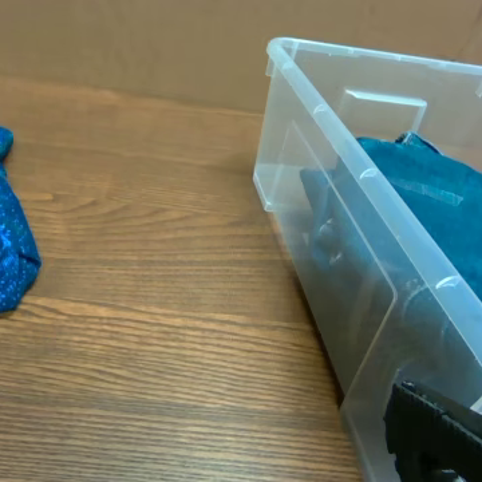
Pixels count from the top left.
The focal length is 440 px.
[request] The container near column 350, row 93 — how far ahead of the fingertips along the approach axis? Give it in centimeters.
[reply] Estimated 38.0 cm.
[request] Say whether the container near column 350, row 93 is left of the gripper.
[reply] no
